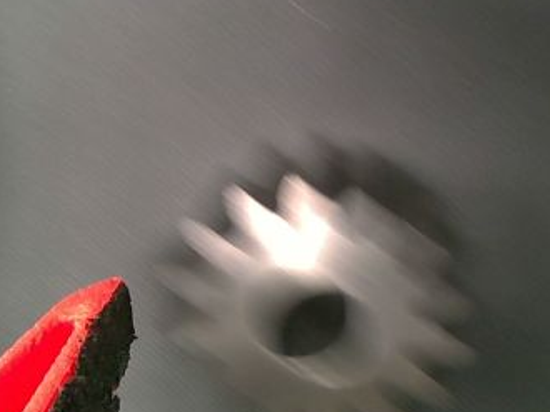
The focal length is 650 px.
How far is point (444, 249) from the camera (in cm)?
11.3
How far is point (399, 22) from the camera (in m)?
0.104
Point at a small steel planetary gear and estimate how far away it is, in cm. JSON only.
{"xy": [335, 271], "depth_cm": 11.4}
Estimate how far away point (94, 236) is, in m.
0.116
